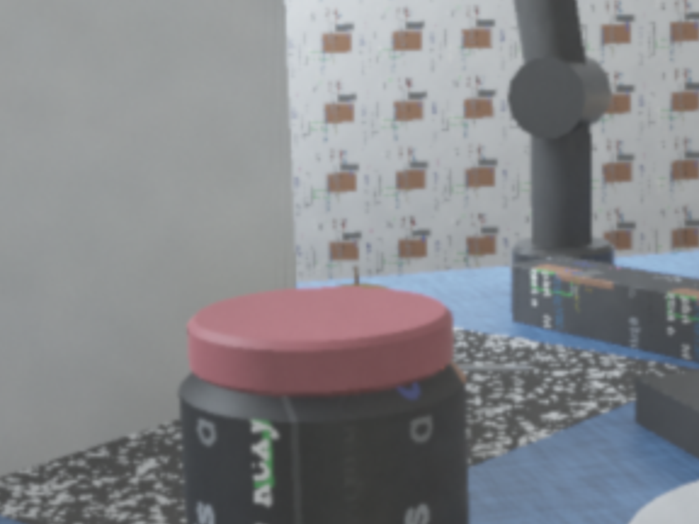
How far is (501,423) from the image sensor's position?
29.74 inches

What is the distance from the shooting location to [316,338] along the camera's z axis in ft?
1.237

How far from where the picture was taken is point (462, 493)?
40.4 cm

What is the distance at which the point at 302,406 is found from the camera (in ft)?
1.233
